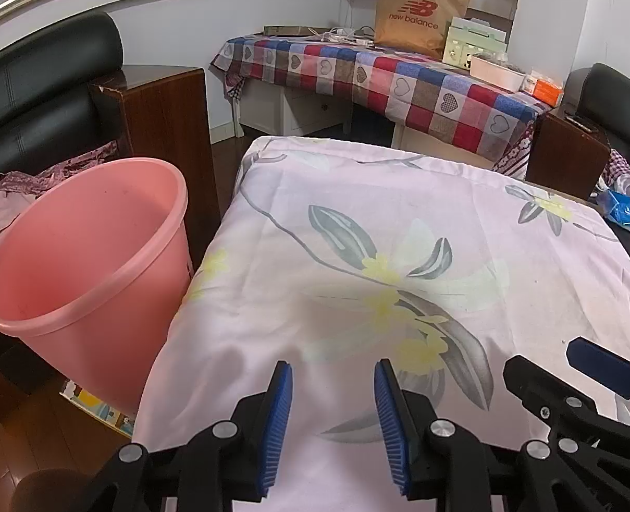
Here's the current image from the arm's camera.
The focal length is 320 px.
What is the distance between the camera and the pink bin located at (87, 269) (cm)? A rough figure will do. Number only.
34
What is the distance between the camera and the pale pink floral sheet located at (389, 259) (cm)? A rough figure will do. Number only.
25
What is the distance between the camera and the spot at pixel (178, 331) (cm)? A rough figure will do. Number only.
19
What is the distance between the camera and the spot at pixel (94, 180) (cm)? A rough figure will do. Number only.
30
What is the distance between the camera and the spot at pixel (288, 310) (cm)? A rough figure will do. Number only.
21
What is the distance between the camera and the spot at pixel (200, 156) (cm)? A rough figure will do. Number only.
66
